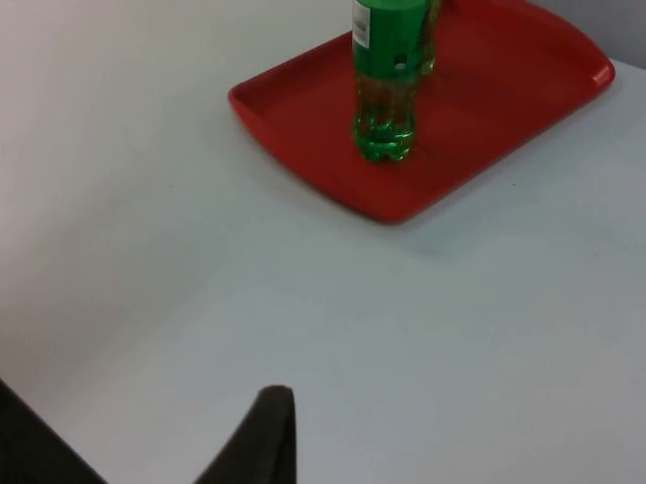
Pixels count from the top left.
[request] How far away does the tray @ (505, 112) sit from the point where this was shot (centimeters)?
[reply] The depth is 63.5 cm.
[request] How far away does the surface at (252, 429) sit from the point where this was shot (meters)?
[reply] Somewhere near 0.095 m.
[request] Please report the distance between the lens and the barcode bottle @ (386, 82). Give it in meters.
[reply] Around 0.522 m.
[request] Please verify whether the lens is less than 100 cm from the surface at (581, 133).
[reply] Yes.
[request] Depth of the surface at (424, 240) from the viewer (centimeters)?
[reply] Close to 52.8 cm.
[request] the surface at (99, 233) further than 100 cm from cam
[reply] No.
